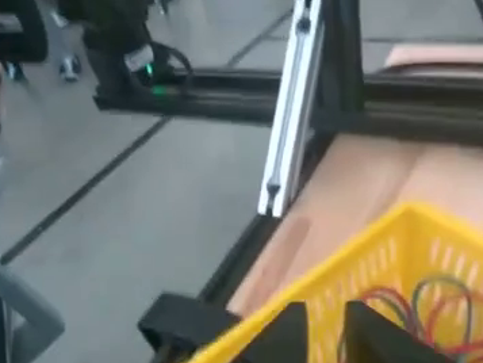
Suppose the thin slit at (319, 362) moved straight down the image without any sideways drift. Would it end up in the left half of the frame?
no
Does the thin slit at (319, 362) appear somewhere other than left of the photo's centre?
yes
